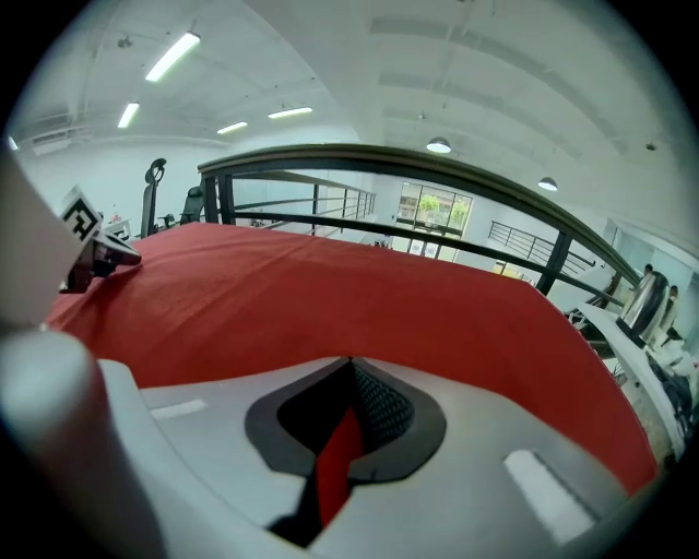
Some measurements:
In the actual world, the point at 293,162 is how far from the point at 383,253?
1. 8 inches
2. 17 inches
2
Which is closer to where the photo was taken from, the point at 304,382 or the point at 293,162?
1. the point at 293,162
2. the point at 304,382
2
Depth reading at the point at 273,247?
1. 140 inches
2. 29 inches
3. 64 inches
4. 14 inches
4
